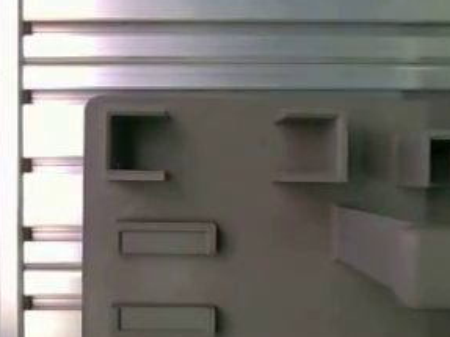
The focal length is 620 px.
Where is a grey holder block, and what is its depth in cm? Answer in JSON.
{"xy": [430, 265], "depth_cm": 21.6}
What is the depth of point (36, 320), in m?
0.360
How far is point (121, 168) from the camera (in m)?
0.338
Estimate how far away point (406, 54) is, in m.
0.364
